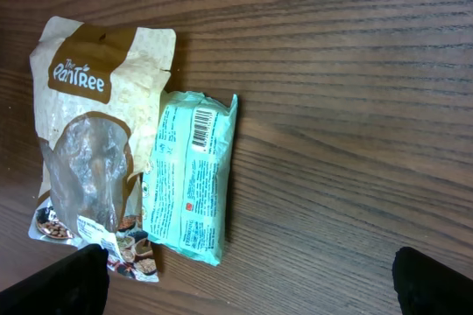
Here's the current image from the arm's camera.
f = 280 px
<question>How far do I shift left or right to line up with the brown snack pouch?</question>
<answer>Left by 11.7 cm.</answer>
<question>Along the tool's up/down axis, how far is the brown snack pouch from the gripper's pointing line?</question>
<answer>Up by 4.5 cm.</answer>
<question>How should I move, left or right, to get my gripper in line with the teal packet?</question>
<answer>Left.</answer>
